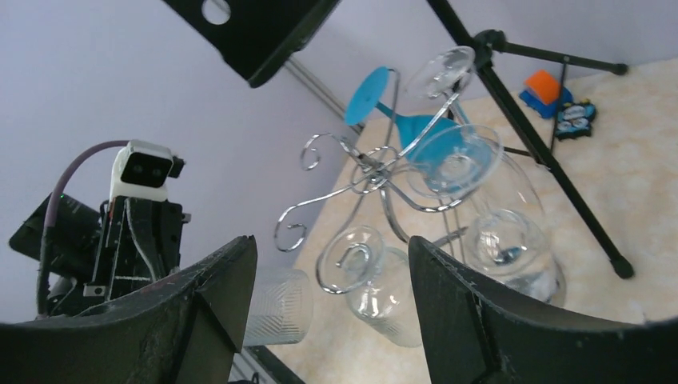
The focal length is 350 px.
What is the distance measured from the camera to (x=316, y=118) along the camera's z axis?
1037 mm

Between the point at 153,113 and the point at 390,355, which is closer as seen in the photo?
the point at 390,355

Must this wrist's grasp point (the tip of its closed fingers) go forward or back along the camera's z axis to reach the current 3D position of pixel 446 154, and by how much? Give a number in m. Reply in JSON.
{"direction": "forward", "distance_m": 0.114}

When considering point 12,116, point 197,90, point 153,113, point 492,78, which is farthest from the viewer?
point 197,90

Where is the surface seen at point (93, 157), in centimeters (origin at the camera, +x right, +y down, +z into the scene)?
(-51.3, -7.7, 71.2)

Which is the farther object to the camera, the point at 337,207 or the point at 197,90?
the point at 337,207

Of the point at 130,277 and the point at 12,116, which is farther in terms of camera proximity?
the point at 12,116

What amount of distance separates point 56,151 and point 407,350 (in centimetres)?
76.5

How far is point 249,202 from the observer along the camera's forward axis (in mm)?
921

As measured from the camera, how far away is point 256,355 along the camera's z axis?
84.3 cm

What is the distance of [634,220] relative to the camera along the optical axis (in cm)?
44.0

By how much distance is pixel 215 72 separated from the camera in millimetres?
857

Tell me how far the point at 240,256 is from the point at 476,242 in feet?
0.800

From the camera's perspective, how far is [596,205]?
1.584 feet

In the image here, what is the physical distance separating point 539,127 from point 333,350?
22.47 inches

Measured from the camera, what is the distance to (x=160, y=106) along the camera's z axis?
2.579 ft

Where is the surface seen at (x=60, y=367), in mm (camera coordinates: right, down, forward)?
(-40, 25, 49)

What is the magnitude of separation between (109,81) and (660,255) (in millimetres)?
978

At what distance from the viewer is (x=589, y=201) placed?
49.2 cm

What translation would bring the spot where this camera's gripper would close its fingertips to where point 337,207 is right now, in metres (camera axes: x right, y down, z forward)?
(-0.002, 0.016, 0.796)

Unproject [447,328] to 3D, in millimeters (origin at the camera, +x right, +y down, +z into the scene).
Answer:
(31, 38, 98)

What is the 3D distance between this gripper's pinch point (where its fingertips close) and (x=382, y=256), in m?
0.116

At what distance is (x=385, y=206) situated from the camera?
346mm

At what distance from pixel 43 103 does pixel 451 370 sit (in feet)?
2.834

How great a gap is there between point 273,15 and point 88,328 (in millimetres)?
322

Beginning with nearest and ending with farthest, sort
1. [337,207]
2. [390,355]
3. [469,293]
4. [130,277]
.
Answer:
[469,293]
[130,277]
[390,355]
[337,207]

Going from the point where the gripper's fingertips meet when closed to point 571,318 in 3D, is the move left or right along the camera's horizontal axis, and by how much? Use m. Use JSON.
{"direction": "right", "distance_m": 0.049}
